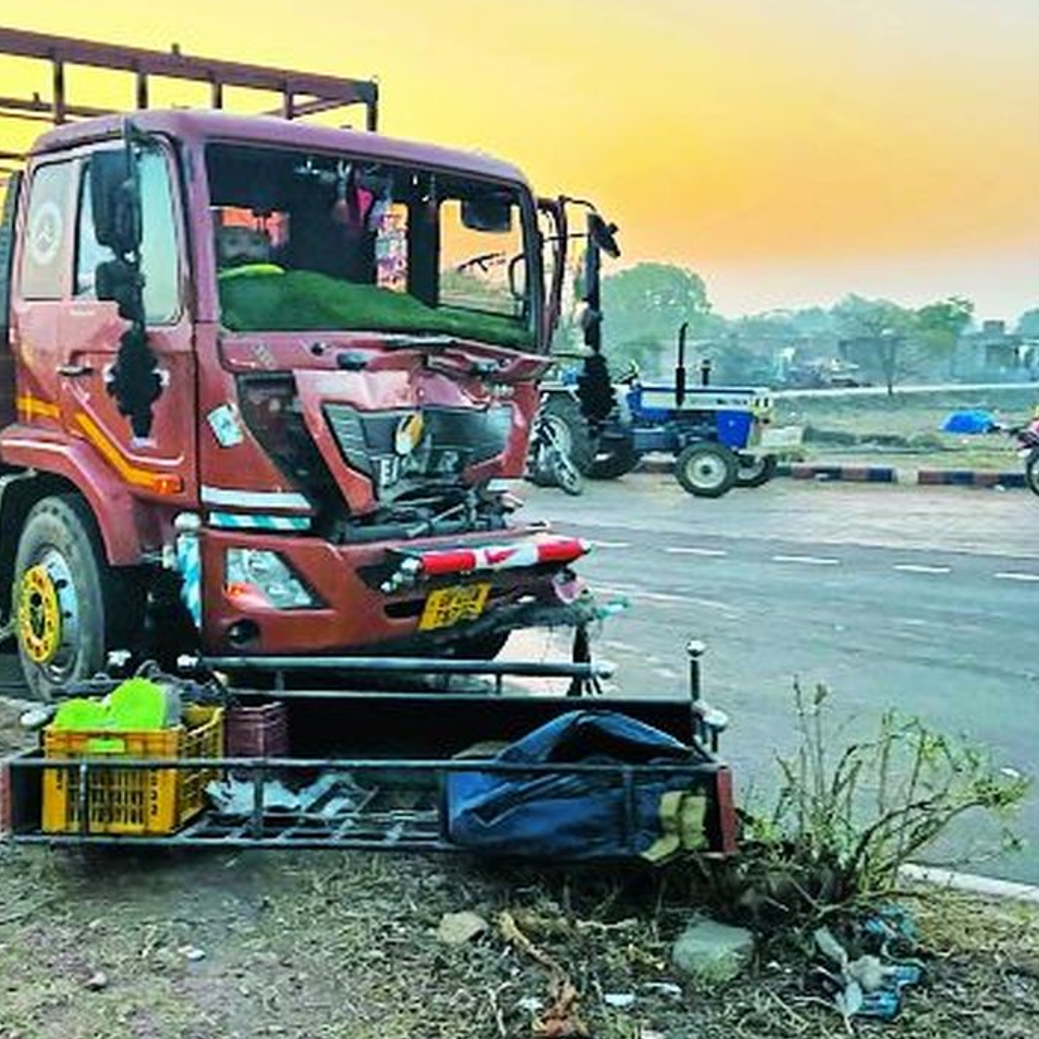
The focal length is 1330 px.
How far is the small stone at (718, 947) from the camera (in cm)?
337.9
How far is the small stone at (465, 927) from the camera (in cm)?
359.8
